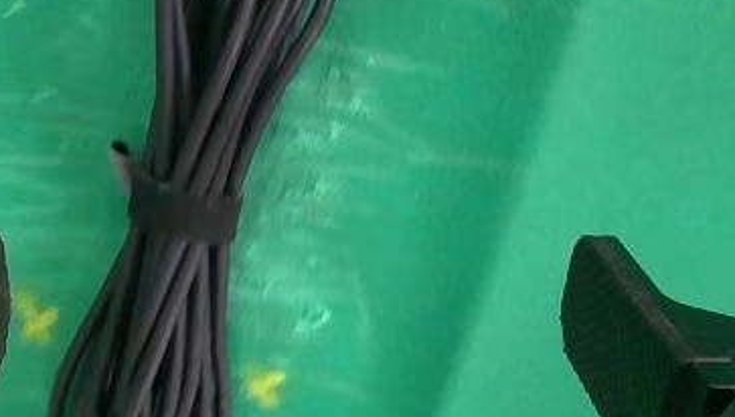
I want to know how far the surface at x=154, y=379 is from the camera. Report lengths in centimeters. ~21.2cm
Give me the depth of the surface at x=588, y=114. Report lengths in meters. ~0.223m
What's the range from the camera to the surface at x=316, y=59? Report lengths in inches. ~8.5in
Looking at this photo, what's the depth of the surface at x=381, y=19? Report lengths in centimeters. ~21.4cm
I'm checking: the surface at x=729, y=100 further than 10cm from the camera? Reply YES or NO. YES
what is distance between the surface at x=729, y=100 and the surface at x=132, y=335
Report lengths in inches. ~6.1in
